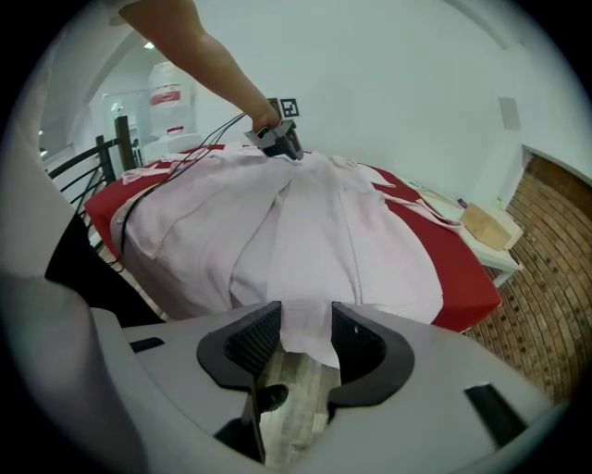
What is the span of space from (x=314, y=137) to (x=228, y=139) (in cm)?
53.6

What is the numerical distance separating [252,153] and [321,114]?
44.2 centimetres

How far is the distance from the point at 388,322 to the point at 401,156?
0.93 m

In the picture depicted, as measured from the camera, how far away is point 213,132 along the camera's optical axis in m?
0.68

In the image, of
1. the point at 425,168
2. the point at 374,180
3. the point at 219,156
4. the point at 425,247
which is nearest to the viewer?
the point at 425,247

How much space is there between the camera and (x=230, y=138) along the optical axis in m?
0.72

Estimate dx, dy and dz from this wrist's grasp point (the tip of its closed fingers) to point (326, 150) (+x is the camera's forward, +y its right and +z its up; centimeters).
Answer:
(60.2, 14.2, 52.7)

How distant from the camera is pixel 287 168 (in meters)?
0.32

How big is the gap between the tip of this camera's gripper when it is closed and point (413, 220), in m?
0.32

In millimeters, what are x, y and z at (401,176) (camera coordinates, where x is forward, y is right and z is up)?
(709, 606, 358)

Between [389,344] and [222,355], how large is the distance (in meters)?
0.07

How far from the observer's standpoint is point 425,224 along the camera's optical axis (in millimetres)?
269

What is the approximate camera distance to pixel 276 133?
12.67 inches

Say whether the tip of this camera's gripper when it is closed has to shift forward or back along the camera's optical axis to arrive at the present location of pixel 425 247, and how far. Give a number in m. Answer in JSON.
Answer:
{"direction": "forward", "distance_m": 0.092}

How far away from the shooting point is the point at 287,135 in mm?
348

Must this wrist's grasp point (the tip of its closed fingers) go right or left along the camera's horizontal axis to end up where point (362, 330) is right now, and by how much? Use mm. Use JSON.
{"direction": "right", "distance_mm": 42}

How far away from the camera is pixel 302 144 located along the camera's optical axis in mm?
707

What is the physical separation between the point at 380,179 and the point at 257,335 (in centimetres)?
60.5

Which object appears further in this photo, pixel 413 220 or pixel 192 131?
pixel 192 131

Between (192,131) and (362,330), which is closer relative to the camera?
(362,330)

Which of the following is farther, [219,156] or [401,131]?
[401,131]

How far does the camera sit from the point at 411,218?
0.27 metres

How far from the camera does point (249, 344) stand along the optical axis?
6.6 cm

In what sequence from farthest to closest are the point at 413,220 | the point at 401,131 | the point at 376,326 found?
the point at 401,131 > the point at 413,220 > the point at 376,326

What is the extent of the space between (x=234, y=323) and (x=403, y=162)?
3.248 ft

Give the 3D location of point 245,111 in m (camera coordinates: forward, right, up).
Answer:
(0.269, -0.140, 0.309)

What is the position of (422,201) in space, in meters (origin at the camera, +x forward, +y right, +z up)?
(0.379, 0.403, 0.114)
